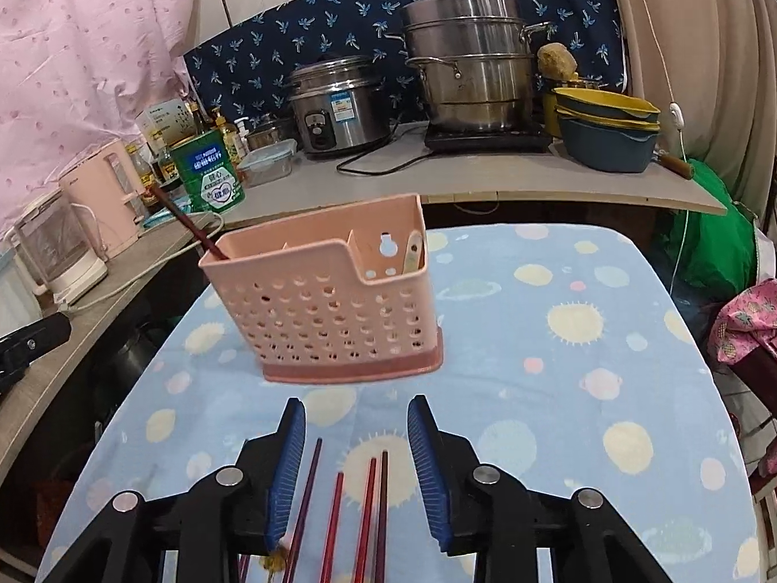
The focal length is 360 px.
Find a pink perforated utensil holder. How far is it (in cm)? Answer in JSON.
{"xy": [330, 309], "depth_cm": 28.3}
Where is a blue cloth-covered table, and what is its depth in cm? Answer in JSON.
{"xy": [582, 371], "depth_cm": 26.6}
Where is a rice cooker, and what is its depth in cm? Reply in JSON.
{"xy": [336, 107], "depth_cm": 74.7}
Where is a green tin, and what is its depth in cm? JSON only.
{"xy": [207, 171], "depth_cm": 67.4}
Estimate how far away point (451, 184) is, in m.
0.57
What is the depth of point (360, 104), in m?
0.76
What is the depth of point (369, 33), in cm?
80.6
